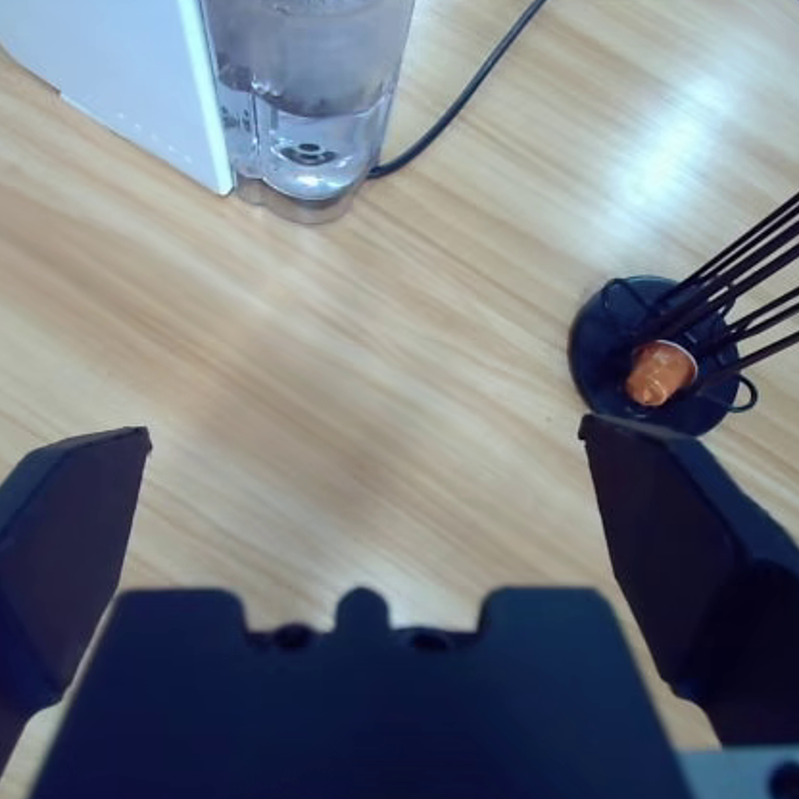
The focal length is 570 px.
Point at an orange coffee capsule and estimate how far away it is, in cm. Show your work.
Position in the image: (663, 369)
Edges: (639, 347), (674, 393)
Span in the image = √((674 - 639)² + (393 - 347)²) = 58 px
Physical span ≈ 3.3 cm
Distance from the camera = focal length · physical span / span in the image = 570 · 3.3 / 58 = 32.4 cm
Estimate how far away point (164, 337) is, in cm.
33.6
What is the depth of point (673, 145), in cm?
40.0
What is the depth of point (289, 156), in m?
0.303
